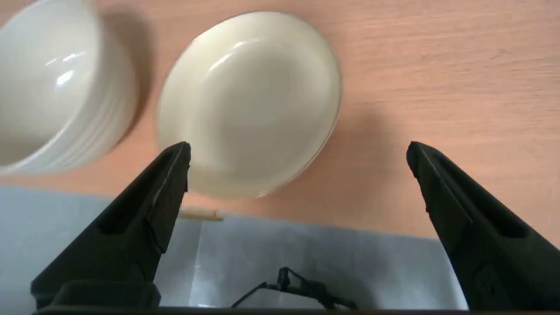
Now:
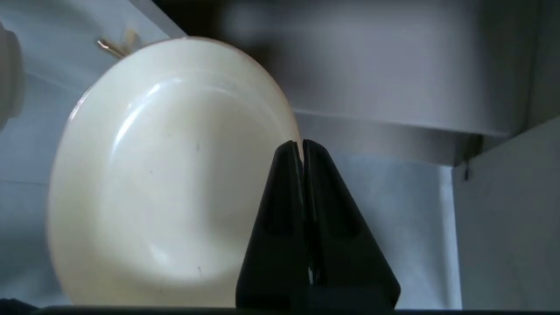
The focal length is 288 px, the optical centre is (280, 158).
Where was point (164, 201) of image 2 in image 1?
out of view
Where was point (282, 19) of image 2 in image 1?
hidden
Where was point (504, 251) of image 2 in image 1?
out of view
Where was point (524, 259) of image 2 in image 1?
out of view
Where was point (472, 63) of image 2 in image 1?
hidden
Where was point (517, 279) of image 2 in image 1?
out of view
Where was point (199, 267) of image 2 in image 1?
out of view
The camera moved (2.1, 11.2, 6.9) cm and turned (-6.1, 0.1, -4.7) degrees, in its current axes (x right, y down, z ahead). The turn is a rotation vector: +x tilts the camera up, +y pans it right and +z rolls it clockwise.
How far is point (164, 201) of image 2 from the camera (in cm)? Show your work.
In image 1: out of view, so can't triangulate
Depth ≈ 17.4 cm
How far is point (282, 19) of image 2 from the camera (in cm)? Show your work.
In image 1: hidden, so can't triangulate
Depth ≈ 54.0 cm
